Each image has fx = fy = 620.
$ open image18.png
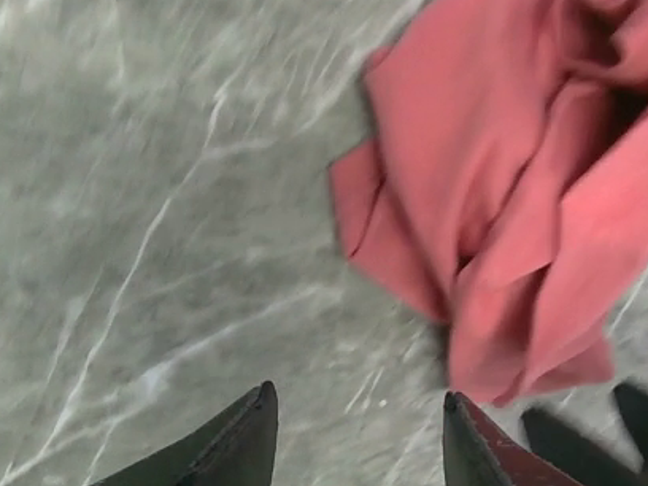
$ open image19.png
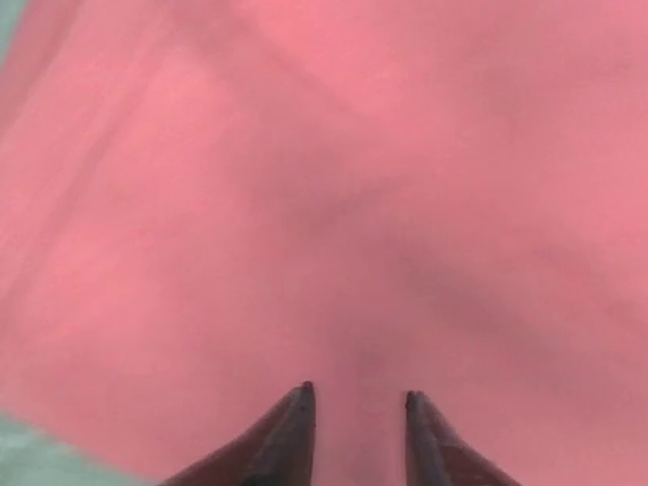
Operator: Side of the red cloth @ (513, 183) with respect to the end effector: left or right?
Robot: Right
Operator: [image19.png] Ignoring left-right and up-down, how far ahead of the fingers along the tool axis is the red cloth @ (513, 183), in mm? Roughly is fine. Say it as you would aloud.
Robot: Seventy-five millimetres
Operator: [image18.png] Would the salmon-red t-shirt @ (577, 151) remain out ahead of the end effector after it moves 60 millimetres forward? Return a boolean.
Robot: True
